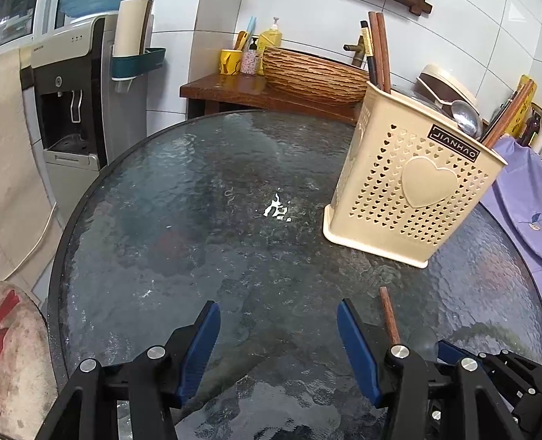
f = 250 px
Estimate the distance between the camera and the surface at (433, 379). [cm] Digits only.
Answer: 5.7
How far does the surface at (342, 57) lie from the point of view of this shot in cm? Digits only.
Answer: 89.6
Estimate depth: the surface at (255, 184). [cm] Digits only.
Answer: 30.7
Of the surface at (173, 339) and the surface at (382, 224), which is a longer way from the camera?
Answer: surface at (382, 224)
